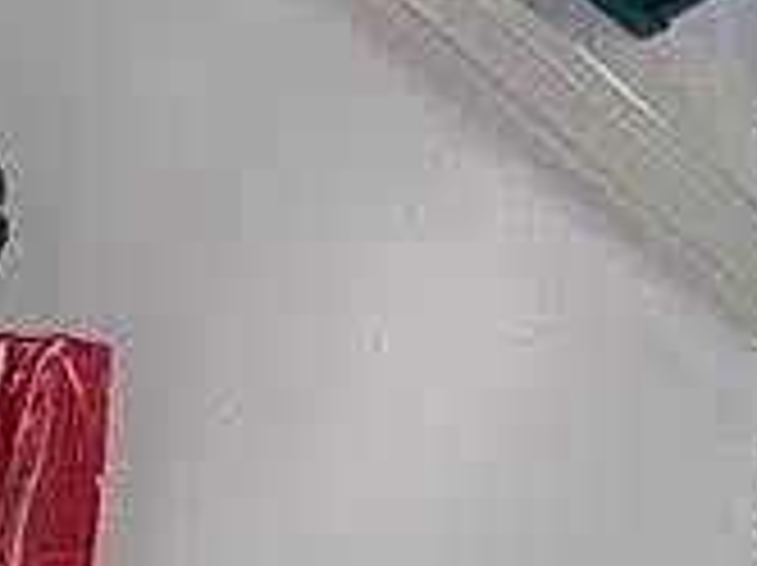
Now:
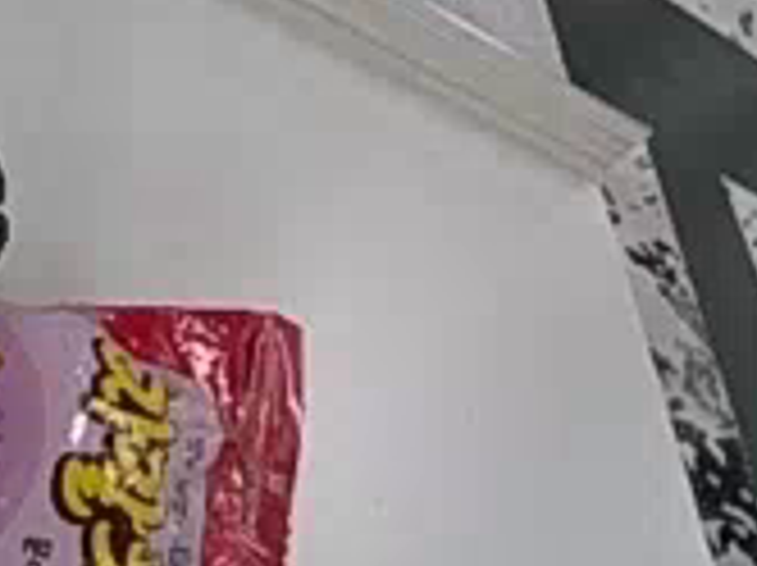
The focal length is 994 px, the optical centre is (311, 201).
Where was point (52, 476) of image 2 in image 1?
out of view
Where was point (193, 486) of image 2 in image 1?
out of view
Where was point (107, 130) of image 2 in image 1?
[63, 174]
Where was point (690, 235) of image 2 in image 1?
out of view
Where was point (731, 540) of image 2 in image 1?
out of view
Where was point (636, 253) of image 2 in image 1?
out of view
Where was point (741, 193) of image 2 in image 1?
out of view
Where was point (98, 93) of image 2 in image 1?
[70, 115]
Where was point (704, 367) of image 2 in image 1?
out of view
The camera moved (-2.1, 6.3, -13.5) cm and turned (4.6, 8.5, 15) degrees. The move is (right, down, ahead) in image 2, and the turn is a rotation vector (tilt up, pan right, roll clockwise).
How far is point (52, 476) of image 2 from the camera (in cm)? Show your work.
Match in image 1: out of view, so can't triangulate
Depth ≈ 21.5 cm
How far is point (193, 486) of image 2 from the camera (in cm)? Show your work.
Match in image 1: out of view, so can't triangulate
Depth ≈ 24.2 cm
